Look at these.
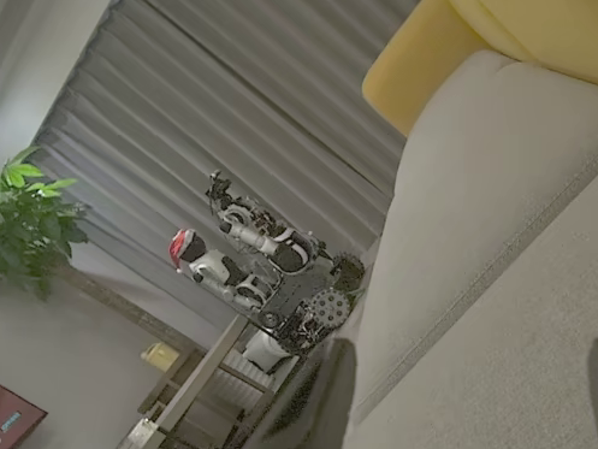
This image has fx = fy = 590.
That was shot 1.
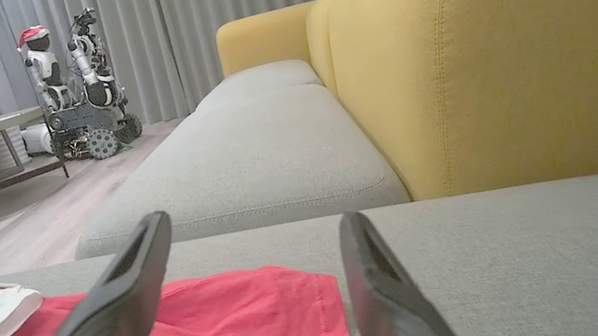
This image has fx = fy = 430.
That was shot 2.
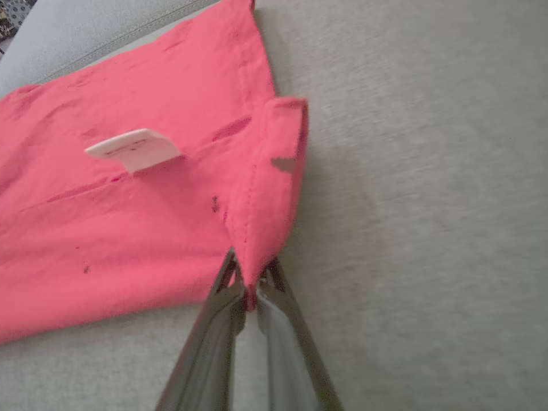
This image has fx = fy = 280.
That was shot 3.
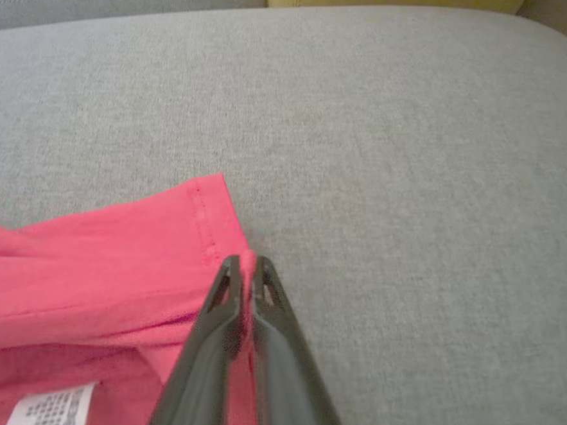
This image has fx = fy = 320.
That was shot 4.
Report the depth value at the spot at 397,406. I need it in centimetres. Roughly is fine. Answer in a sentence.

The camera depth at the spot at 397,406 is 13 centimetres.

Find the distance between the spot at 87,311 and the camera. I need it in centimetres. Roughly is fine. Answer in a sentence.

The distance between the lens and the spot at 87,311 is 10 centimetres.

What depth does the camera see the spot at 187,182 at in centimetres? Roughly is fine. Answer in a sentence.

The range from the camera to the spot at 187,182 is 15 centimetres.

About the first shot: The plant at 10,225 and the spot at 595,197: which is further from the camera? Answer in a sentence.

Of the plant at 10,225 and the spot at 595,197, the more distant from the viewpoint is the plant at 10,225.

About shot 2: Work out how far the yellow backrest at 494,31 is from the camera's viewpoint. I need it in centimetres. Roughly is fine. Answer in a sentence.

The distance between the lens and the yellow backrest at 494,31 is 54 centimetres.

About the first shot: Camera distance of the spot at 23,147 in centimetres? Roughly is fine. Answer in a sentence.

The camera sees the spot at 23,147 at a depth of 440 centimetres.

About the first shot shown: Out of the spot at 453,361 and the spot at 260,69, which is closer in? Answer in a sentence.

Of the spot at 453,361 and the spot at 260,69, the camera is closer to the spot at 453,361.

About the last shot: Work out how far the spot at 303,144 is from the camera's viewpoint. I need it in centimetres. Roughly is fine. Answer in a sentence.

The image puts the spot at 303,144 at a depth of 19 centimetres.

